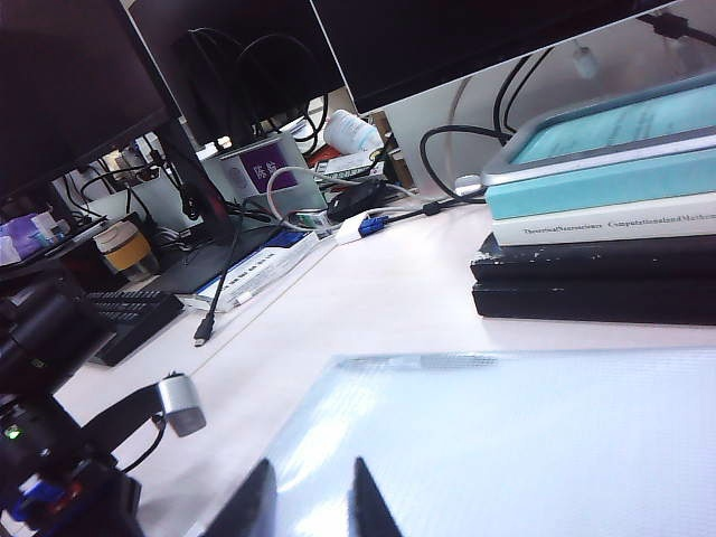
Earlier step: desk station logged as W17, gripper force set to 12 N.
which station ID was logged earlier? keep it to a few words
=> station W17
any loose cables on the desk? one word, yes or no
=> Yes
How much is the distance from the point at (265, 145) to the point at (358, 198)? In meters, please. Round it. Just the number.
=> 0.20
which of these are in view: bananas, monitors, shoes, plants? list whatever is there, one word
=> Monitors
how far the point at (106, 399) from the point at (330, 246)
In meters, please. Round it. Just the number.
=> 0.35
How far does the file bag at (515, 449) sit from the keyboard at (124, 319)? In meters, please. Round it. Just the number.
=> 0.68
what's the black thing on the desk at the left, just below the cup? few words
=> a black keyboard
